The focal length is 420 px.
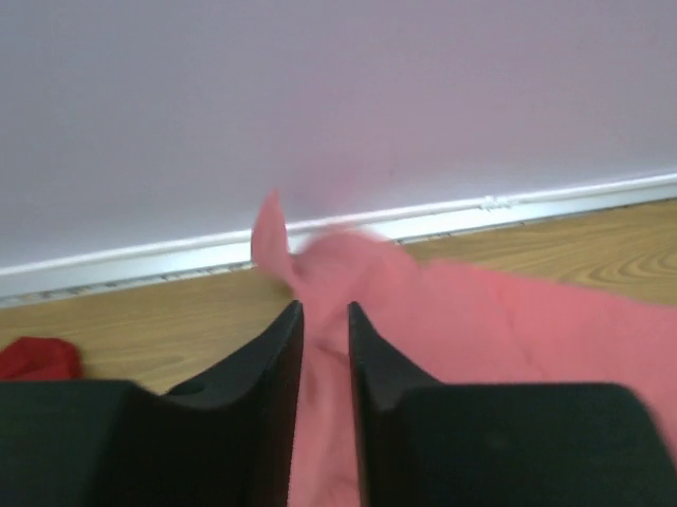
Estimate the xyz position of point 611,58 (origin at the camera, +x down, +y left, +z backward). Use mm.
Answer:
(-131, -177, -268)

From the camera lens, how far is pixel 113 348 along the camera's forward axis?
0.35 m

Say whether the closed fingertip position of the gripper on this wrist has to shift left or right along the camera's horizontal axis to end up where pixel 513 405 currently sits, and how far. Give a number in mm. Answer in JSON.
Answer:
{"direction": "right", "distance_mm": 20}

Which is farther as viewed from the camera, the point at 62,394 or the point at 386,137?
the point at 386,137

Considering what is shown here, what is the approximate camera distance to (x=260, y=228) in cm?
38.2

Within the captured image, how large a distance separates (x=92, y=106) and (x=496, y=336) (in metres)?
0.34

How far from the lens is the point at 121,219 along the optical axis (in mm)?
348

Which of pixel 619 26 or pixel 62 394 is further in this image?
pixel 619 26

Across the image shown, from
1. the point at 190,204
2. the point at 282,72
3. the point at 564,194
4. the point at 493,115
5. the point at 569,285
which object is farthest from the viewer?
the point at 564,194

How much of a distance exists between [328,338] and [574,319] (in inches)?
8.66

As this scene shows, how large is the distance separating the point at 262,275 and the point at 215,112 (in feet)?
0.54

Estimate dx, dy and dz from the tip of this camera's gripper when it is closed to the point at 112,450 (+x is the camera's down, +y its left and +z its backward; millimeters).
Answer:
(-3, 12, 116)

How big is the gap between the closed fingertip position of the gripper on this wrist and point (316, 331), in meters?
0.21

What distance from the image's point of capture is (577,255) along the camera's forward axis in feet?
1.28

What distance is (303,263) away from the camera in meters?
0.38

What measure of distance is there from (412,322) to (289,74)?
22.6 centimetres

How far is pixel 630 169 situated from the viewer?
0.41 meters

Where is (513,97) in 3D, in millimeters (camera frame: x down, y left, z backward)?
(-113, -121, -288)

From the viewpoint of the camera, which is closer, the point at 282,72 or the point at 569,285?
the point at 282,72

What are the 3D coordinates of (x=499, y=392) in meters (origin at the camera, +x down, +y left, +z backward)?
(0.011, -0.013, -0.033)

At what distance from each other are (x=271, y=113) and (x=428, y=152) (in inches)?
5.27

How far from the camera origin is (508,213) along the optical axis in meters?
0.41

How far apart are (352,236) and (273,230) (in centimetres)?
7.4

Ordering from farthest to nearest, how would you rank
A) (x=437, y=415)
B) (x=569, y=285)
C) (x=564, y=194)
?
(x=564, y=194) → (x=569, y=285) → (x=437, y=415)

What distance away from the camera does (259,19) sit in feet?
0.67

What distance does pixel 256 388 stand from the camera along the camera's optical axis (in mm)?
74

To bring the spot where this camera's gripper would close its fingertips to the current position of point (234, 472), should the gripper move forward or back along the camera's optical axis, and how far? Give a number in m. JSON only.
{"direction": "back", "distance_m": 0.090}
